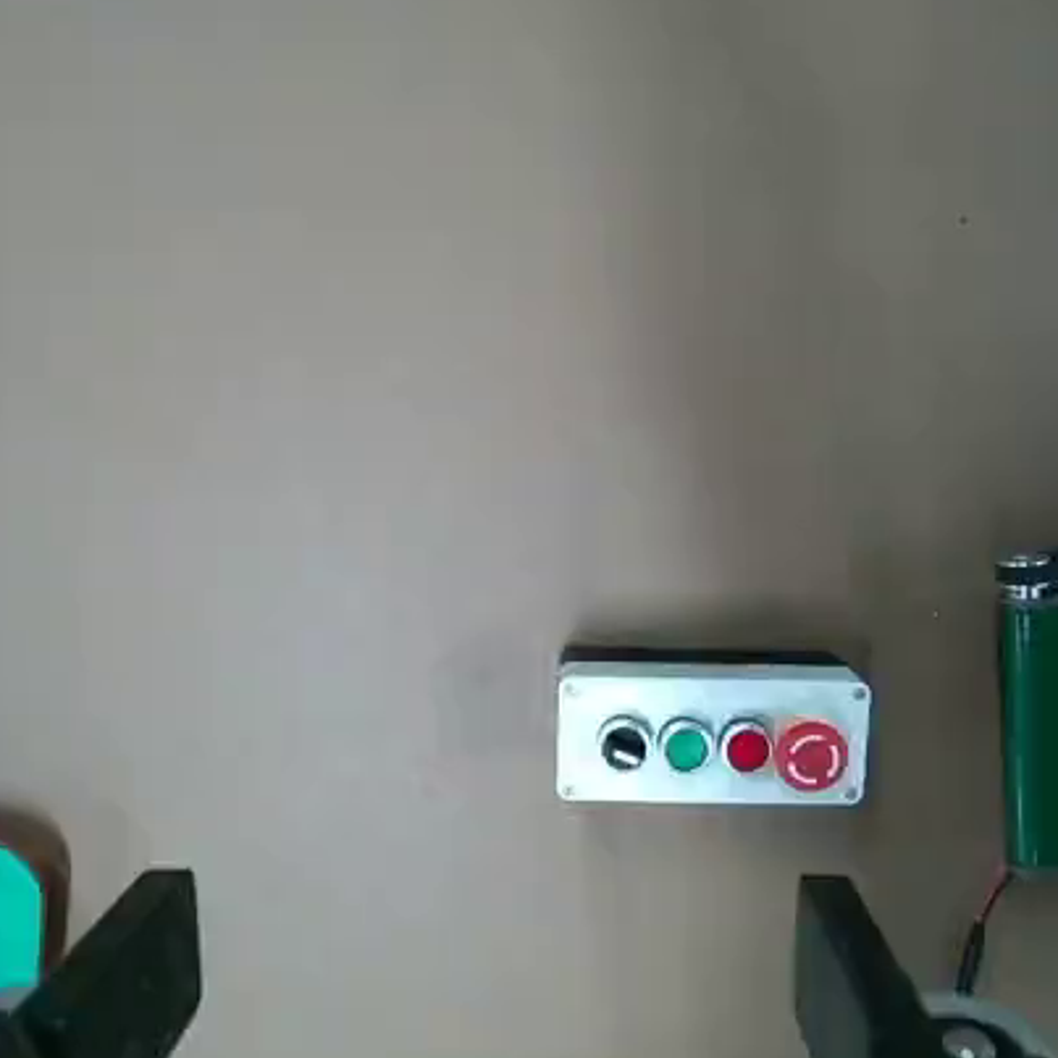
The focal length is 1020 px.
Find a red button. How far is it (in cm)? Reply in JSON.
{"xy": [812, 749], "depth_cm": 53.9}
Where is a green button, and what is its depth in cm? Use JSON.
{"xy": [686, 749], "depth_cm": 54.8}
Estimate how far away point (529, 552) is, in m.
0.609
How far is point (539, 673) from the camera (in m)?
0.620
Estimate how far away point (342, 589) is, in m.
0.611
